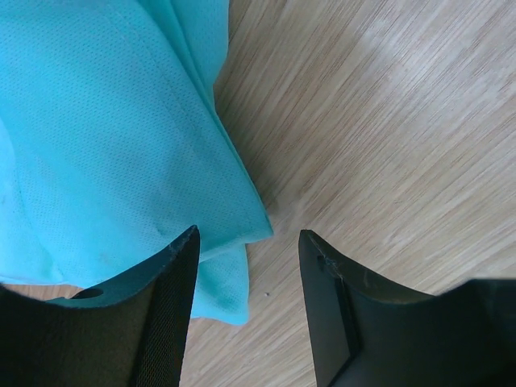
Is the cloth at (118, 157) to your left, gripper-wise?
Yes
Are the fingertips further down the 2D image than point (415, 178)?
Yes
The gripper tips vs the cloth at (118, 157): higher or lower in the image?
Lower
